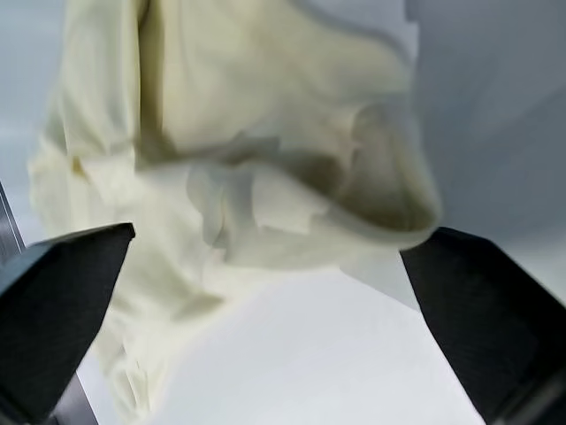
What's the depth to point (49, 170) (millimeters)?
248 millimeters.
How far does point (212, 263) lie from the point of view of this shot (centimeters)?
13.9 centimeters.
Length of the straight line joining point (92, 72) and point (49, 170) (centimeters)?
14.1 centimeters.
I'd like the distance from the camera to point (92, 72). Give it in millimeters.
160 millimeters.
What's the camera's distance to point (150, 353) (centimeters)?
21.1 centimeters.
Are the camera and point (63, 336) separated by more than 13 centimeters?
No.
